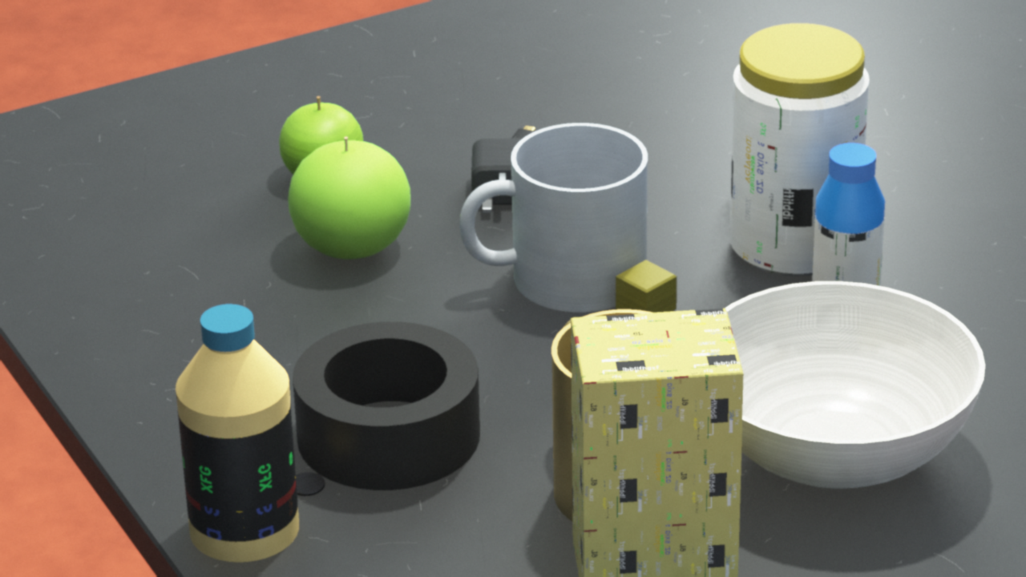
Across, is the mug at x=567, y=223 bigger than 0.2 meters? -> No
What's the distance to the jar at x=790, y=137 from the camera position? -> Approx. 1.93 meters
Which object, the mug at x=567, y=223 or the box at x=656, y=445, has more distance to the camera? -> The mug
